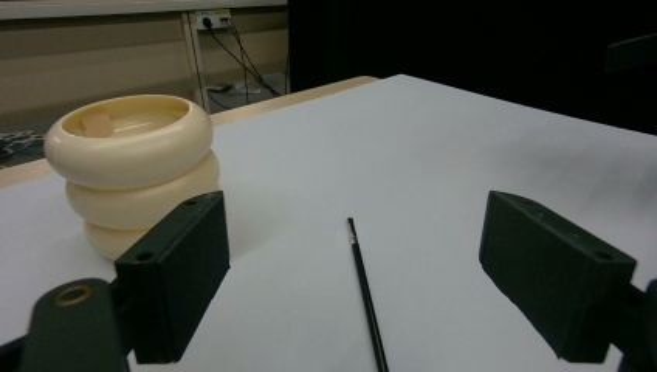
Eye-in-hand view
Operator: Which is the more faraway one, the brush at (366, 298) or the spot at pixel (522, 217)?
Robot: The brush at (366, 298).
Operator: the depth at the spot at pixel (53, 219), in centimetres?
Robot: 28.7 cm.
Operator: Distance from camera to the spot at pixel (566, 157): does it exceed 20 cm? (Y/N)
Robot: Y.
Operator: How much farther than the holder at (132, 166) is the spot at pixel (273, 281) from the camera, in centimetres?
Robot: 3.9 cm.
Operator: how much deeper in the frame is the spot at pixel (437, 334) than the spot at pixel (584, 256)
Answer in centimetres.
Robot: 13.8 cm.
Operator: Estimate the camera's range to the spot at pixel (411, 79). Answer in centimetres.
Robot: 65.3 cm.
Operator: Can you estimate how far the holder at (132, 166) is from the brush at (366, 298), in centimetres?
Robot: 16.6 cm.
